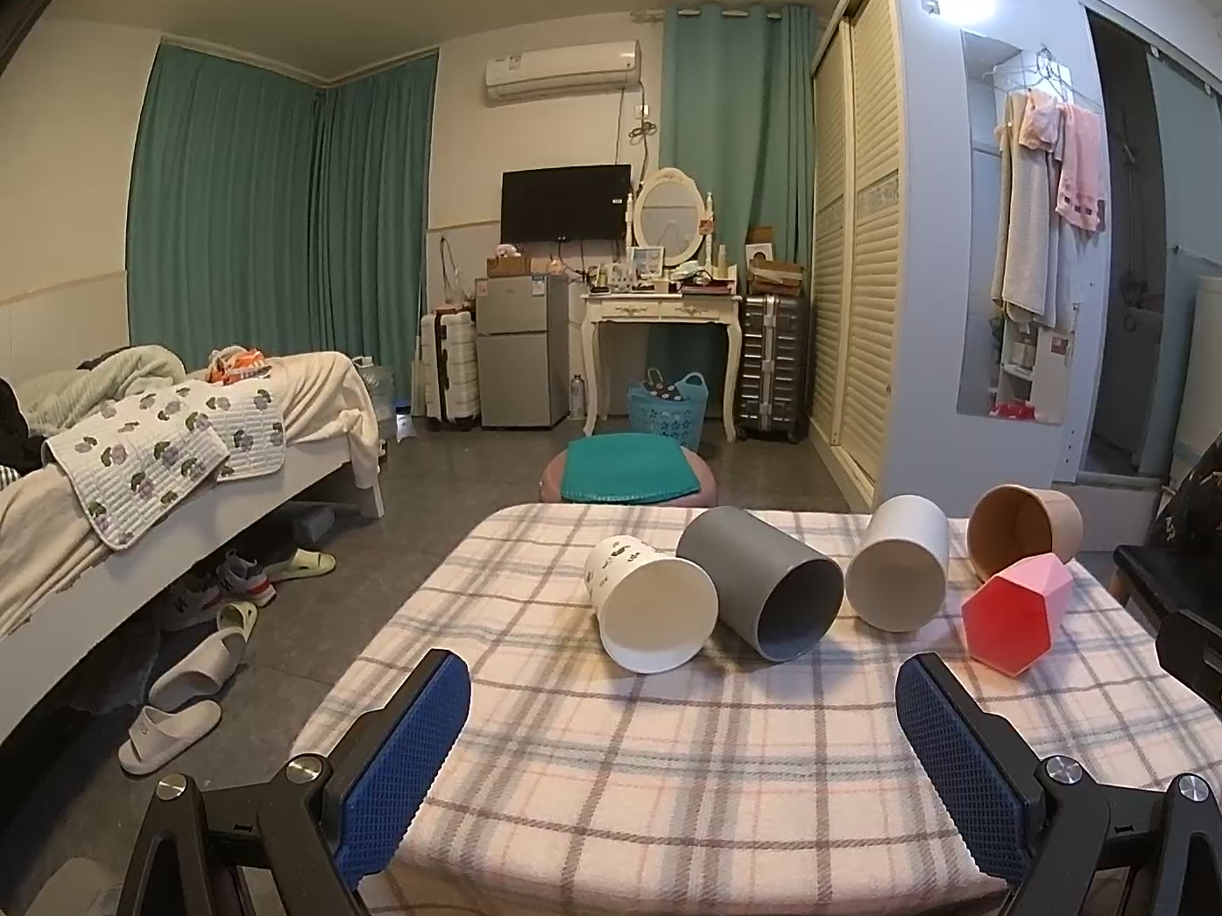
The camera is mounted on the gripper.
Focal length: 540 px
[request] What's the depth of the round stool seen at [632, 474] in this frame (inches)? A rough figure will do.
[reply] ~30 inches
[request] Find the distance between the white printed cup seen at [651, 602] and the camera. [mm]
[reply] ~296 millimeters
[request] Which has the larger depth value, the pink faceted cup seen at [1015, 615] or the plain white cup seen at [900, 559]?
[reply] the plain white cup
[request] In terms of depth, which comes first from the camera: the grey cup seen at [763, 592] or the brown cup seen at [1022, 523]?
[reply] the grey cup
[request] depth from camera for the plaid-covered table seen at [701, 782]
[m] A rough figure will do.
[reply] ~0.23 meters
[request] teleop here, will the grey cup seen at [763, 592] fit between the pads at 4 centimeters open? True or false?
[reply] false
